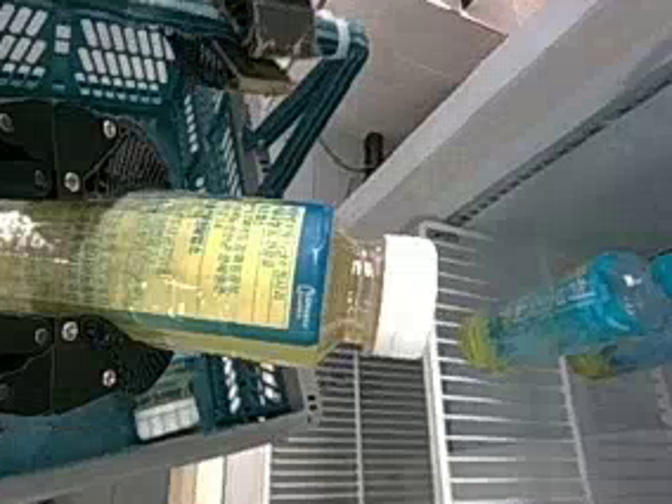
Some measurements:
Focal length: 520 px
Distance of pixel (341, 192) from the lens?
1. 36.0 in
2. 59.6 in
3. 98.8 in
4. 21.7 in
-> 2
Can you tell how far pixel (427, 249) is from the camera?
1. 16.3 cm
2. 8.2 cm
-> 1
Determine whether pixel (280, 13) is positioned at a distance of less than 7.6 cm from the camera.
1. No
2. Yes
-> 1
